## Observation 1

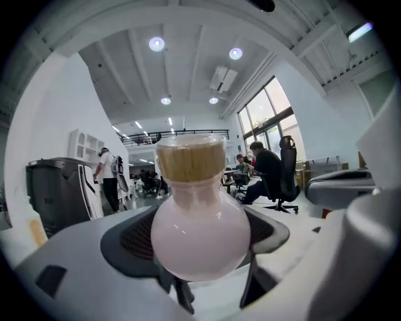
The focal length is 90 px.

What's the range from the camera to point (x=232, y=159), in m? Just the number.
6.66
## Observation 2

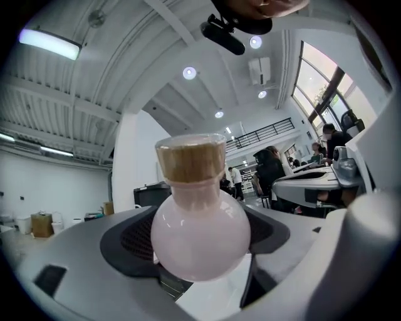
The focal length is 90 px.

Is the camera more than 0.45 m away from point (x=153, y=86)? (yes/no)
Yes.
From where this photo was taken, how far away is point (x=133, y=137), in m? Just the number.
1.31
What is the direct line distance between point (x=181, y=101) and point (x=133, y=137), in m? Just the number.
5.11
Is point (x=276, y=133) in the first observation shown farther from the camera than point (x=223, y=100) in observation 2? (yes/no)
No.
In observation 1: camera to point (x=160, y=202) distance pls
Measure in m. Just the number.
2.62
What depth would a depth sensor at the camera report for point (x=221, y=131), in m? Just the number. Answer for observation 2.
7.58
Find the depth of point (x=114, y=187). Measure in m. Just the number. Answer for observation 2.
0.96
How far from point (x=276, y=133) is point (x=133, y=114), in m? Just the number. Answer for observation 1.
8.52
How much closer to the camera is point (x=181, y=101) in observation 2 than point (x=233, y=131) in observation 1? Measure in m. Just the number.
1.10
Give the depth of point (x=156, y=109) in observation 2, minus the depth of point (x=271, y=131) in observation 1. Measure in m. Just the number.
1.20
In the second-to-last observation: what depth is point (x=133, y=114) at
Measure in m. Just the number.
5.39
